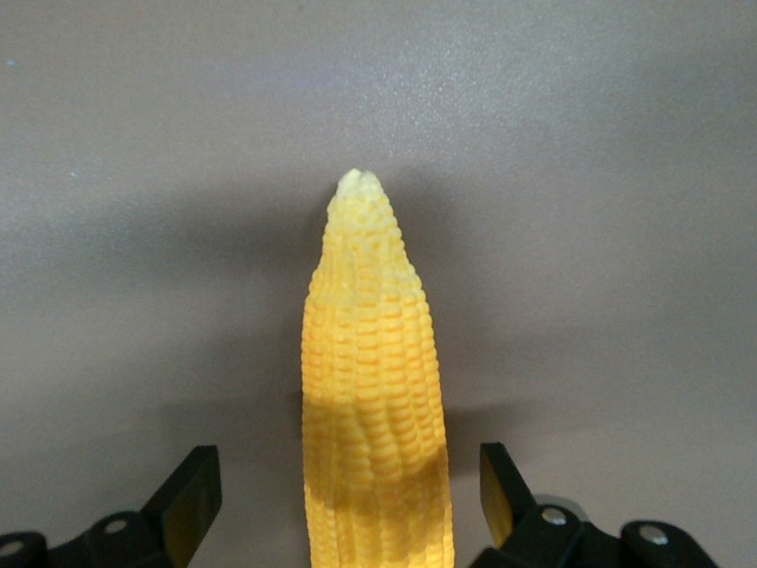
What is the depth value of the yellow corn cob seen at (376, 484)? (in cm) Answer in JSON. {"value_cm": 13.3}
